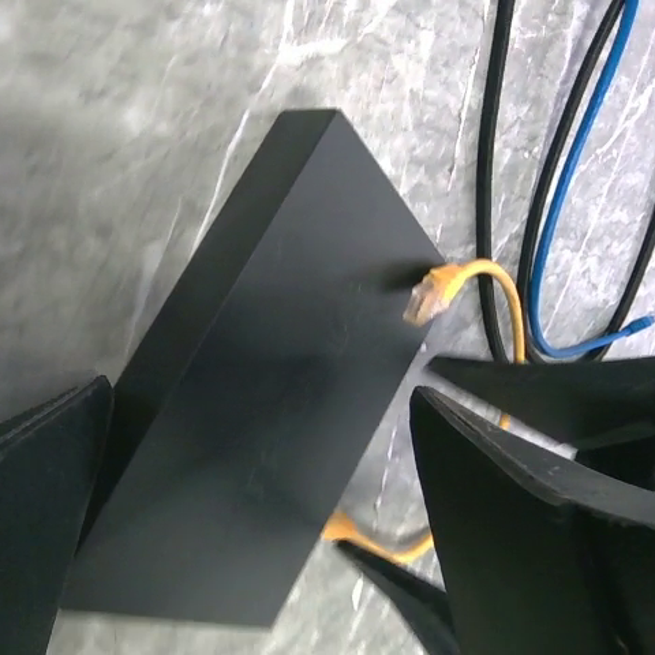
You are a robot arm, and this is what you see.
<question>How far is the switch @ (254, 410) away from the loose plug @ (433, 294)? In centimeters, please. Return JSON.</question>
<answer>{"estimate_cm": 7.1}</answer>
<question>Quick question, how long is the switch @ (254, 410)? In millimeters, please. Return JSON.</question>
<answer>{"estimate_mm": 156}</answer>
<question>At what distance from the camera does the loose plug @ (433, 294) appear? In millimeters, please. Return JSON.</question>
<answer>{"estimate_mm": 180}</answer>
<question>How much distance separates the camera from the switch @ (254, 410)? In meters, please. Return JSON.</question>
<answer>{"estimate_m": 0.164}</answer>
